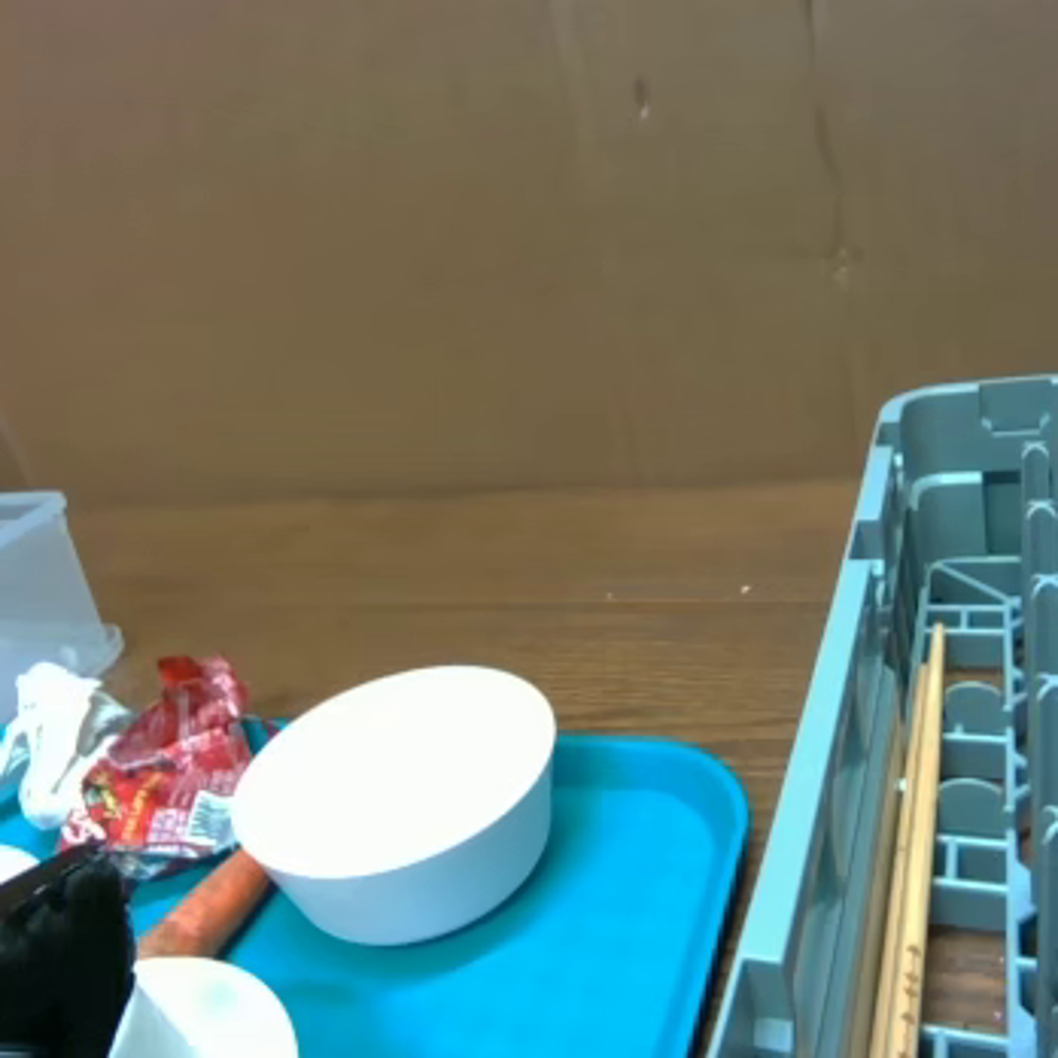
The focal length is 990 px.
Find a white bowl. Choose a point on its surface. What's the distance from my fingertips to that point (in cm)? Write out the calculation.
Where the fingertips would meet: at (591, 905), depth ≈ 9.5 cm
White bowl: at (390, 807), depth ≈ 39.1 cm
Forward = object depth - fingertip depth = 39.1 - 9.5 = 29.6 cm
Right of the fingertips ≈ -8.0 cm
Down from the fingertips ≈ 7.0 cm
Distance = √(forward² + right² + down²) = √(29.6² + (-8.0)² + 7.0²) = 31.5 cm
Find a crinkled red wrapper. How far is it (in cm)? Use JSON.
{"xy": [159, 788], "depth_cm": 41.7}
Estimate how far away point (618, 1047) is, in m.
0.288
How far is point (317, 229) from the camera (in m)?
0.693
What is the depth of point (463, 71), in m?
0.603
